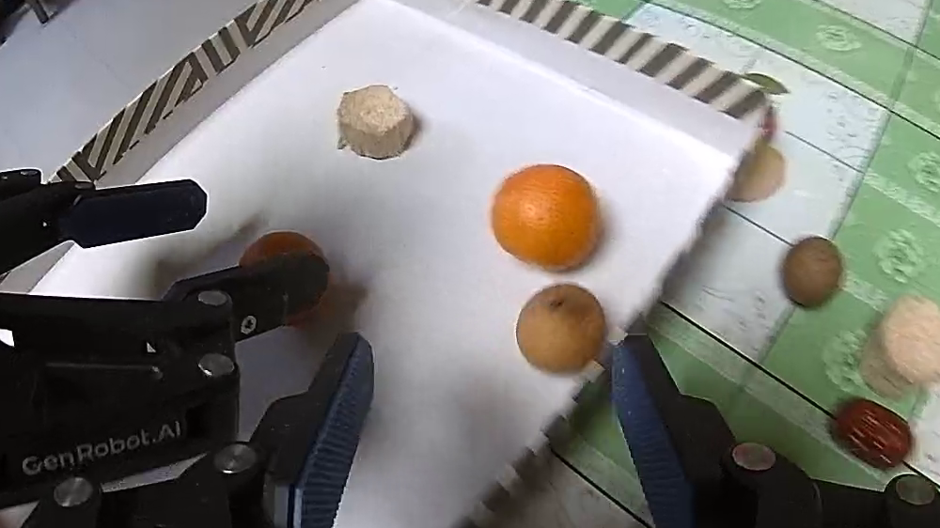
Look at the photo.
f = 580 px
If I poke the right side of the red date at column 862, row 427, as seen in the image, does it move closer to the small orange at column 544, row 218? yes
Does the right half of the photo contain less or more of the red date than the left half? more
